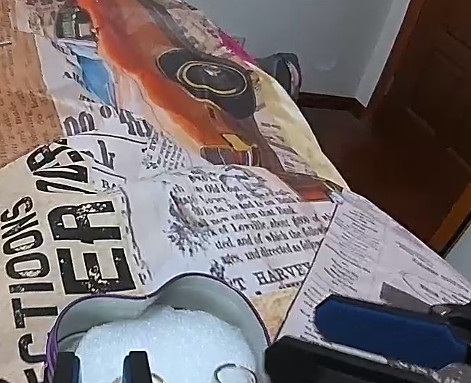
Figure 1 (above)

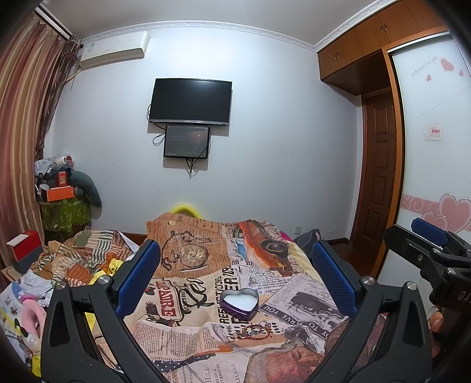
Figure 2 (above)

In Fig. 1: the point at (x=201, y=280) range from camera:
8.5 inches
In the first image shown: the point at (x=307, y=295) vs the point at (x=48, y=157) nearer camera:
the point at (x=307, y=295)
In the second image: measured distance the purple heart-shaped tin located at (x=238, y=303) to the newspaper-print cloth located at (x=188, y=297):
5.8 inches
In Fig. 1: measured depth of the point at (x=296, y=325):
10.0 inches
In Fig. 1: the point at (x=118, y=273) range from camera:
9.3 inches
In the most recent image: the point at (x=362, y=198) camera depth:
74.3 inches
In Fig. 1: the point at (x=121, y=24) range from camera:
26.4 inches
